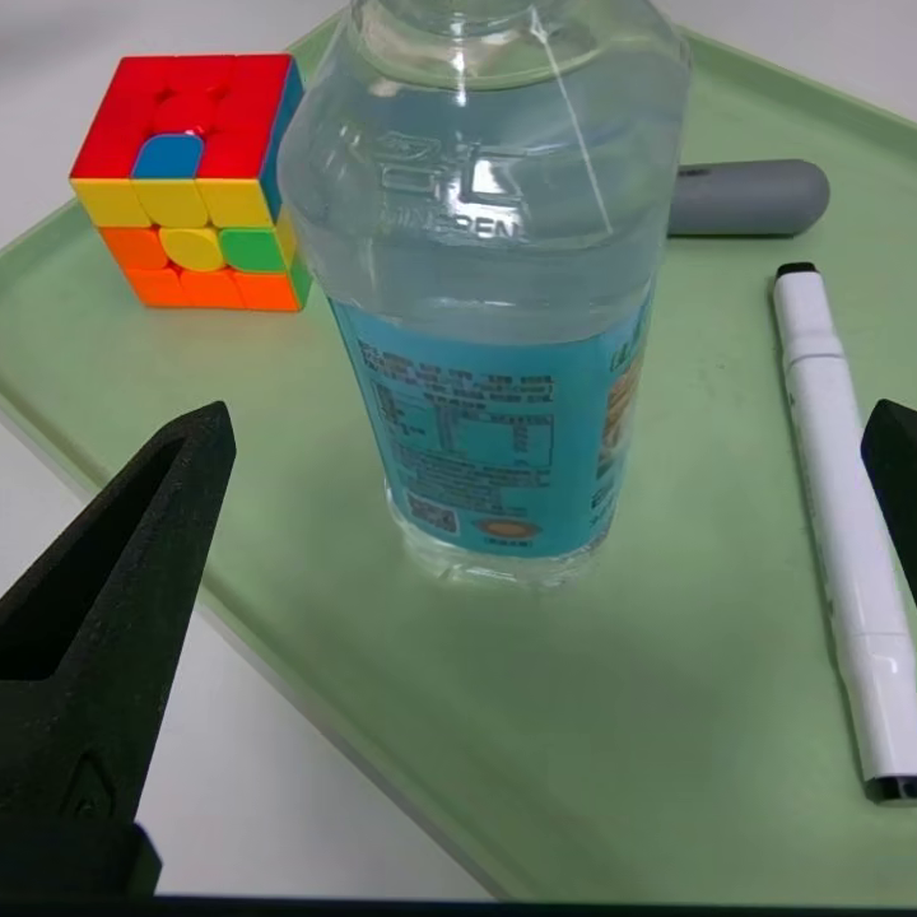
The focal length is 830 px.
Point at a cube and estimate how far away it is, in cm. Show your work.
Position in the image: (176, 189)
Endpoints: (186, 56), (191, 307)
Apparent size = sqrt((191 - 186)^2 + (307 - 56)^2) = 251 px
Real size: about 7.5 cm
Depth = focal length * real size / apparent size = 830 * 7.5 / 251 = 24.8 cm
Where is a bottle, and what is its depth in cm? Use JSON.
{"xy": [482, 144], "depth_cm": 10.9}
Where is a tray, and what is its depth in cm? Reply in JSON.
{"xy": [600, 724], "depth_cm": 19.9}
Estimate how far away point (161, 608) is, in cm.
9.2
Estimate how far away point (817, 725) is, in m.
0.20
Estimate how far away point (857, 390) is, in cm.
24.2
